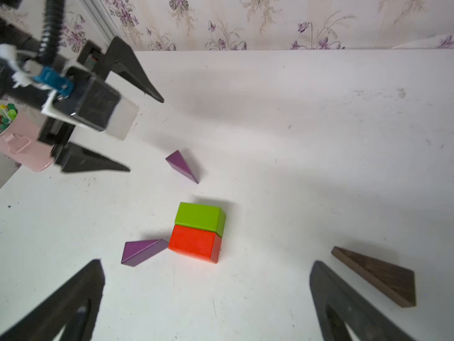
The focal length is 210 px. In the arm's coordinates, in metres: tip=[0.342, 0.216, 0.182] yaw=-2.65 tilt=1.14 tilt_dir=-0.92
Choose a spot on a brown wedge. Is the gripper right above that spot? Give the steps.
Brown wedge: pixel (378, 275)
Going straight down, the gripper lands at: (255, 303)
Gap right in the image ≈ 0.113 m
Gap up in the image ≈ 0.016 m
Image right, in the arm's axes = (cos(yaw), sin(yaw)) = (cos(-2.65), sin(-2.65)) = (-0.882, -0.472)
Image up, in the arm's axes = (-sin(yaw), cos(yaw)) = (0.472, -0.882)
Move = gap right × image right + gap up × image up = 0.113 × (-0.882, -0.472) + 0.016 × (0.472, -0.882) = (-0.092, -0.067) m
Goal = tip + move = (0.342, 0.216) + (-0.092, -0.067) = (0.250, 0.149) m
Length of the move = √((-0.092)² + (-0.067)²) = 0.114 m
Lined up (within 0.02 m)? 0.114 ≥ 0.02, so no
